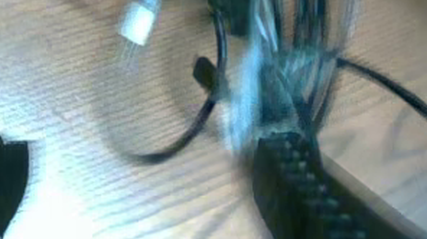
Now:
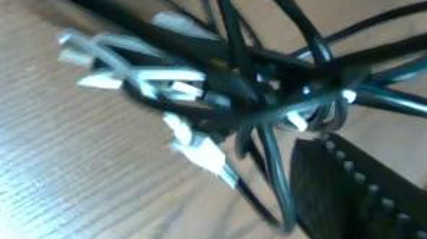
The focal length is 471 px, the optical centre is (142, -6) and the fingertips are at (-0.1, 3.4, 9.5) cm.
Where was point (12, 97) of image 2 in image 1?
[93, 74]
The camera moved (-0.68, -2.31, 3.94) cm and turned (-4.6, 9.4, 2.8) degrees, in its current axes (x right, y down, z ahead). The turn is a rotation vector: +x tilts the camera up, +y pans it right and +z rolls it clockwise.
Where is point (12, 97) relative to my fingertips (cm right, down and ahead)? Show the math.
Same point in image 1: (93, 74)
Lens distortion: small
Without the rotation = (93, 74) rotated by (4.6, -9.4, -2.8) degrees = (17, 42)
Parallax in y = 42 - 97 = -55 px
Pixels from centre = 42 - (-6) = 48 px
Depth = (focal length · move down - pixels from centre · move ahead) / parallax = (471 · (-2.31) - 48 · 3.94) / (-55) = (-1088.01 - 189.12) / (-55) = -1277.13 / (-55) = 23.2 cm
Right of the camera = (x - centre x) · depth / focal length = (12 - 142) · 23.2 / 471 = -6.4 cm
Down from the camera = (y - centre y) · depth / focal length = (97 - (-6)) · 23.2 / 471 = 5.1 cm
Offset = (right, down, depth) - fingertips = (-6.4, 5.1, 23.2) - (-0.1, 3.4, 9.5) = (-6.3, 1.7, 13.7) cm
Would closing now pinch that exact spot? no
